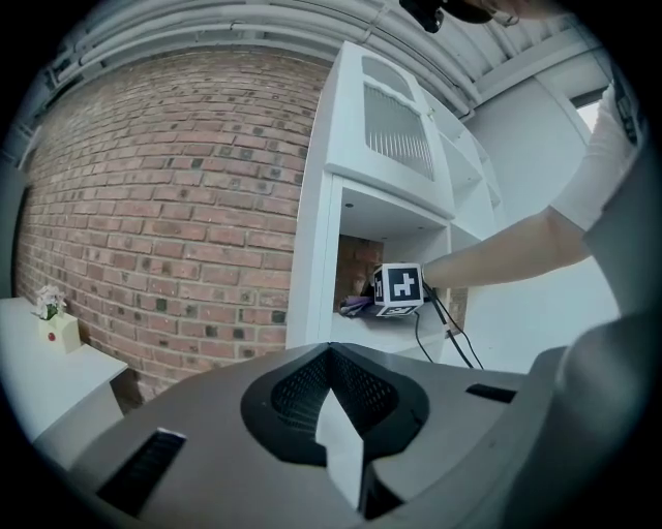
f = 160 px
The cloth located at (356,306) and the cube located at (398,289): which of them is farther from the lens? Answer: The cloth is the farther one.
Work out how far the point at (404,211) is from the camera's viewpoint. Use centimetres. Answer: It's roughly 26.3 cm from the lens.
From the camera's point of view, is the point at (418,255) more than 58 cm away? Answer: no
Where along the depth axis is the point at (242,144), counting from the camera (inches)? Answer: About 16.9 in from the camera.
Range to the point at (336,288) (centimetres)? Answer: It's roughly 53.6 cm from the lens.
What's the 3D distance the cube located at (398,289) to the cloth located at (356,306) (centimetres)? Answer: My estimate is 16.4 cm.
